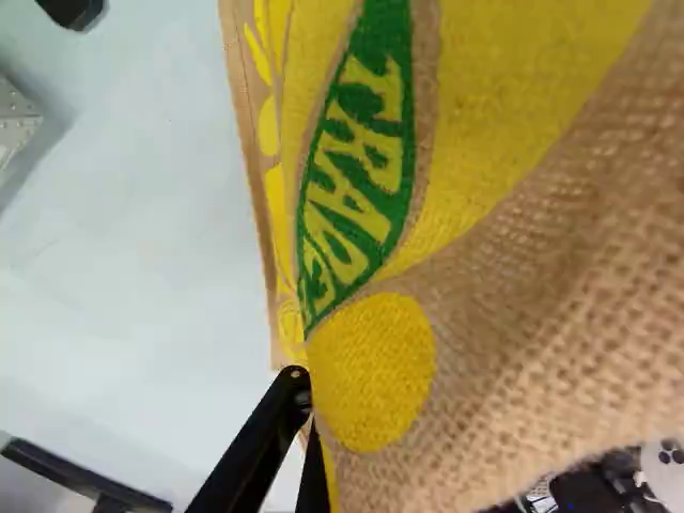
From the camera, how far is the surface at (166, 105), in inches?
15.1 inches

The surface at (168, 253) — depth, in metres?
0.498 metres

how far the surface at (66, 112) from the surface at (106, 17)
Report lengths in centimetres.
15.2 centimetres

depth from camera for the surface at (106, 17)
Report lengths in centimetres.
32.6 centimetres

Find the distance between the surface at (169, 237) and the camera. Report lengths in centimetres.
48.2 centimetres

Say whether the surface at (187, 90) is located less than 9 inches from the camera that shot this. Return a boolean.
false

